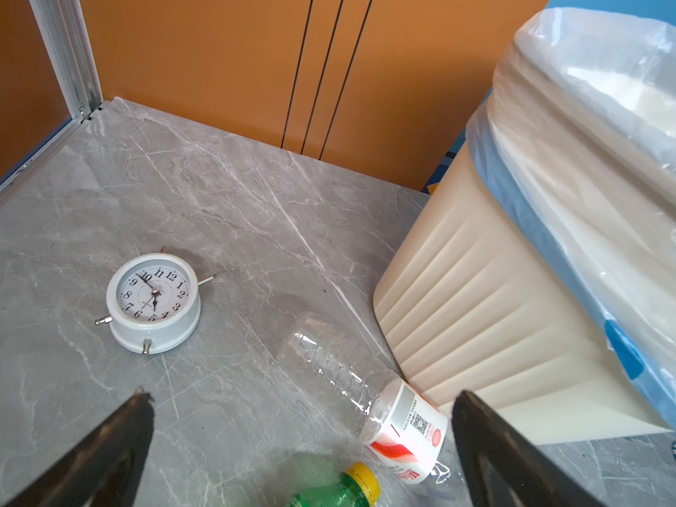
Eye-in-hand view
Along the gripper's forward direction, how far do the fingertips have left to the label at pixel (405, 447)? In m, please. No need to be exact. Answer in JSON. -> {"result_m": 0.10}
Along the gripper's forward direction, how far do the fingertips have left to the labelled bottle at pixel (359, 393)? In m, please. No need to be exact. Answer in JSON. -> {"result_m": 0.13}
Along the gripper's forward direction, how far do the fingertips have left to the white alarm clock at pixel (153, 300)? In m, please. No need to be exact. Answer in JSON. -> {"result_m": 0.19}
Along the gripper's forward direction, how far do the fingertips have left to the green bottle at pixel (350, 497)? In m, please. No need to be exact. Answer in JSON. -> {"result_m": 0.07}
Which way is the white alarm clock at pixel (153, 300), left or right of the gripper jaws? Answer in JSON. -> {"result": "left"}
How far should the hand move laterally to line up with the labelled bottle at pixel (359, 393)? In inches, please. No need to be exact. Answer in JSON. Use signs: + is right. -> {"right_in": 2}
